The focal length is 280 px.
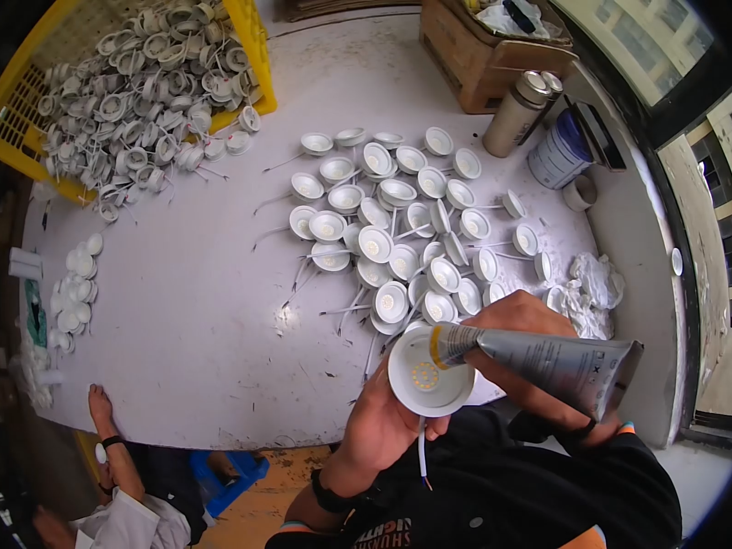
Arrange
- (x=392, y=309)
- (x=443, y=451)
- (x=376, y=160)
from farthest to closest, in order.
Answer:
(x=376, y=160) > (x=392, y=309) > (x=443, y=451)

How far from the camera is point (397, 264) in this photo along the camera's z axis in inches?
21.33

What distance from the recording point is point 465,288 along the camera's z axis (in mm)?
507

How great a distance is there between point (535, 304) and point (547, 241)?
521mm

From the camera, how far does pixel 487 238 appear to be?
0.573 meters

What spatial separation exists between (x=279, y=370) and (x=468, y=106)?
0.754 metres

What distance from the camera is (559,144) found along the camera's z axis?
454 millimetres

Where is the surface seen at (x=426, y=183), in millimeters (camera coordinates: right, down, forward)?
(131, -193, 571)

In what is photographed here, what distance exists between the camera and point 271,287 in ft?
1.823

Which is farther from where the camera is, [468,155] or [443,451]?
[468,155]

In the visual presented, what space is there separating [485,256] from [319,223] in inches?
13.35

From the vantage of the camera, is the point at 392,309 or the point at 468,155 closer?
the point at 392,309

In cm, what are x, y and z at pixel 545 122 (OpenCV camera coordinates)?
(53.0, -43.5, 60.5)

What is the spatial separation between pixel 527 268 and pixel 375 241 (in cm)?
35.6

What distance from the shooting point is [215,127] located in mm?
599

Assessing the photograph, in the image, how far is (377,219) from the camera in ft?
1.823

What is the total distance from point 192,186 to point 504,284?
0.785 meters

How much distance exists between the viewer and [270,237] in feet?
1.882

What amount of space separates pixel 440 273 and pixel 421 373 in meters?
0.322

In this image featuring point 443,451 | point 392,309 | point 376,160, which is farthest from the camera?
point 376,160

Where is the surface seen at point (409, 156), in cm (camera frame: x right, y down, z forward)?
(9.6, -25.6, 56.6)

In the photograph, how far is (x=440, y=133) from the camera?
580 millimetres

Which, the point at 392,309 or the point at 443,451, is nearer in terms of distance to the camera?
the point at 443,451
